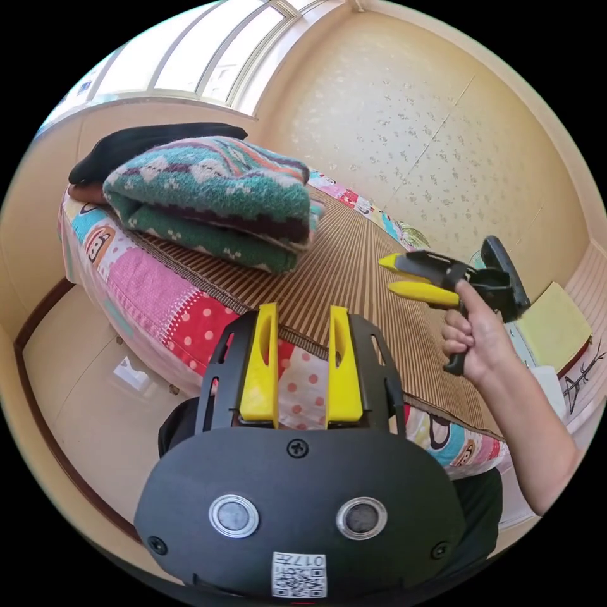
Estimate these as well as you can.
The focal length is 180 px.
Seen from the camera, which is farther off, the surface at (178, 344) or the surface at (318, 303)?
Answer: the surface at (318, 303)
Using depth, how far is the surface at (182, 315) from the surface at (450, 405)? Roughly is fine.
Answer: approximately 18 inches
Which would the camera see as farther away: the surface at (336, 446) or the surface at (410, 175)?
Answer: the surface at (410, 175)
